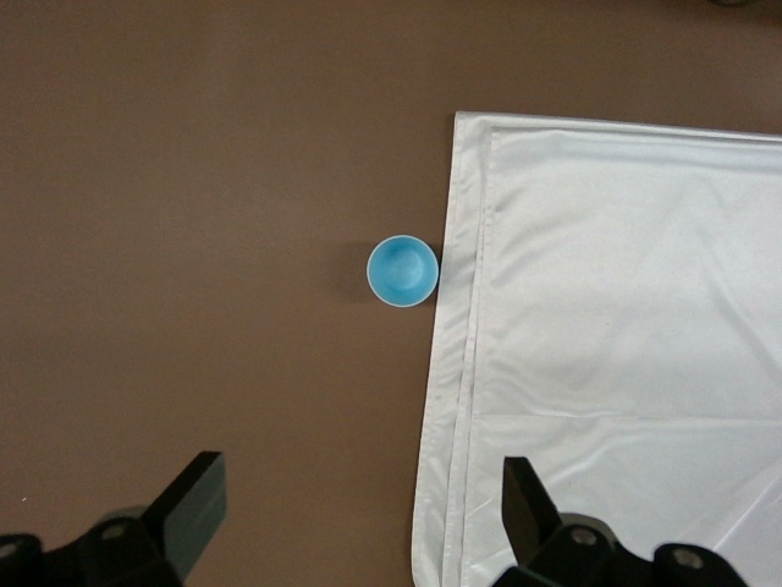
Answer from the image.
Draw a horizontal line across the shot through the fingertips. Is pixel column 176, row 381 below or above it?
above

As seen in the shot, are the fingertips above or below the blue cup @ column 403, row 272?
below

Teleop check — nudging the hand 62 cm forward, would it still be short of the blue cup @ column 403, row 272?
no

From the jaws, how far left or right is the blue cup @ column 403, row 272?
2.1 cm to the right

